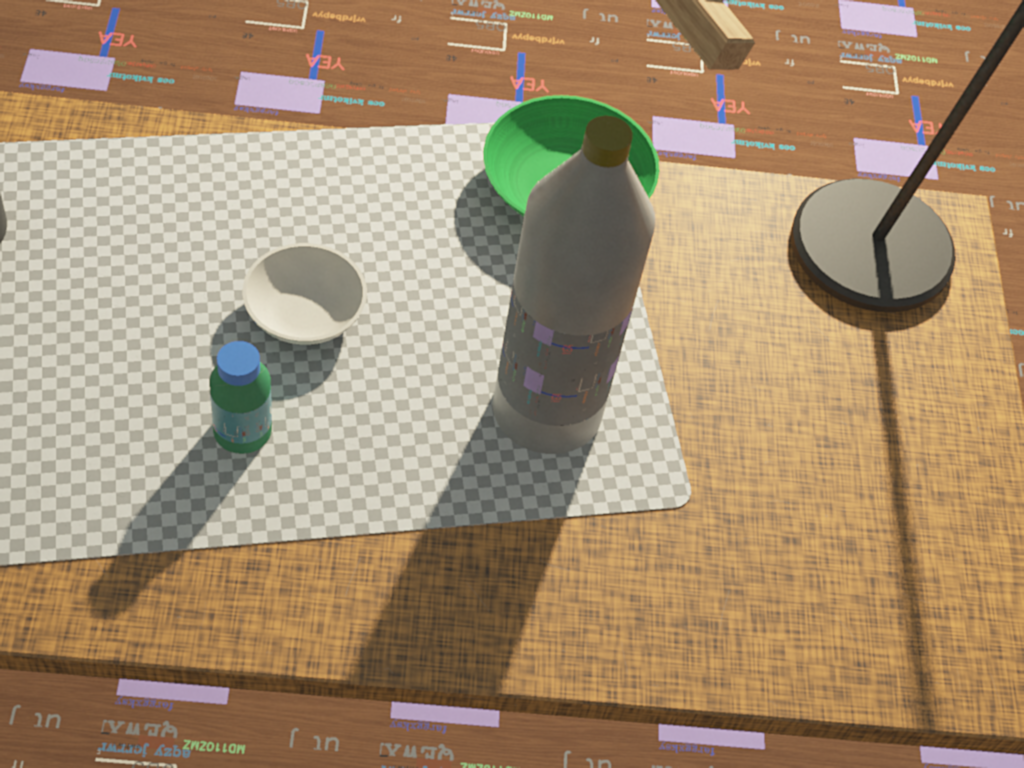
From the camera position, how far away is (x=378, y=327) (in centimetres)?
128.5

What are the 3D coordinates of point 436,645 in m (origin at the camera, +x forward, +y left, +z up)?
(1.133, 0.054, -0.186)

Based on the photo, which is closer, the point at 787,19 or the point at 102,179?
the point at 102,179

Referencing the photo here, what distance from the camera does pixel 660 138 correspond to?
7.919ft

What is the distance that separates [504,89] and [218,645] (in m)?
1.480

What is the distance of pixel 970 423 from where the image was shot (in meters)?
1.295

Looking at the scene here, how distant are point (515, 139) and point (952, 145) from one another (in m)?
1.282

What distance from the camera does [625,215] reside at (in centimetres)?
103.4

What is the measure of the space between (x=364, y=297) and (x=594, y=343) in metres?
0.232

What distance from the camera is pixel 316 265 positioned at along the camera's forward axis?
4.252 feet

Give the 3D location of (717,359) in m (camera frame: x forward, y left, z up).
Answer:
(1.305, -0.168, 0.020)

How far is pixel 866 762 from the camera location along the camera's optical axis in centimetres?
187.1

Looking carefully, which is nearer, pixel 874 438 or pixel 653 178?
pixel 874 438

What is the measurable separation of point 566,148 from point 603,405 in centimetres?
30.1

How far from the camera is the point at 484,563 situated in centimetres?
117.4

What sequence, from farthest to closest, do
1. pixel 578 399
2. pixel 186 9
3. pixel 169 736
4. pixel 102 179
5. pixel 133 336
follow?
pixel 186 9 → pixel 169 736 → pixel 102 179 → pixel 133 336 → pixel 578 399

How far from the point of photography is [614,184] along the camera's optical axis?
1019mm
